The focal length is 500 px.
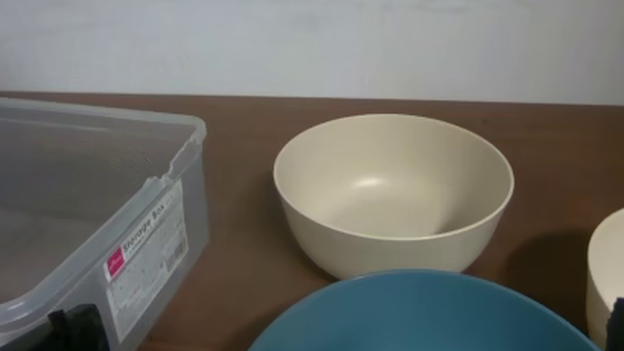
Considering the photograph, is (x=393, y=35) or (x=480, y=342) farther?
(x=393, y=35)

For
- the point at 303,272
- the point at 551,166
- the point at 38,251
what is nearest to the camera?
the point at 303,272

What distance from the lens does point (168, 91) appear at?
2.166 ft

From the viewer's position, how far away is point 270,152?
51.6 cm

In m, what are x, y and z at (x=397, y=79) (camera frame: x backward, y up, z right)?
(-0.613, 0.121, 0.109)

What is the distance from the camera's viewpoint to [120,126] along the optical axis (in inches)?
13.97

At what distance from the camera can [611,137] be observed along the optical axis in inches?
20.53

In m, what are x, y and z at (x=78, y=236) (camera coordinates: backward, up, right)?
(-0.403, -0.047, -0.183)

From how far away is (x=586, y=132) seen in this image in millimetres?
530

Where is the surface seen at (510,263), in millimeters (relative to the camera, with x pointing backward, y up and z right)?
(-360, -65, 148)

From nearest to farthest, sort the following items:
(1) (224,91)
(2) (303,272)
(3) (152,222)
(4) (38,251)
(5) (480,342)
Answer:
(5) (480,342) < (3) (152,222) < (2) (303,272) < (4) (38,251) < (1) (224,91)

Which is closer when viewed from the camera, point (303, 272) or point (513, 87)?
point (303, 272)

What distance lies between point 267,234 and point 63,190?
0.536 feet

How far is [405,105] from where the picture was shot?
0.612m

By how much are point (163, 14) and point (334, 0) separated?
0.209 m

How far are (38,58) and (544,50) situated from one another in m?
0.641

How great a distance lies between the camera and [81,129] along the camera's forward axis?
0.364 meters

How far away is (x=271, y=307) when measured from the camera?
334 mm

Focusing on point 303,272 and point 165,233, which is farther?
point 303,272

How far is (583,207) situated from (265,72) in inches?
15.62

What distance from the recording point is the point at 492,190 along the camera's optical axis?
358 millimetres

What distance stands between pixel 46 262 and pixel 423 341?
0.280 meters

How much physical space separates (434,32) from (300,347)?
44.5 cm
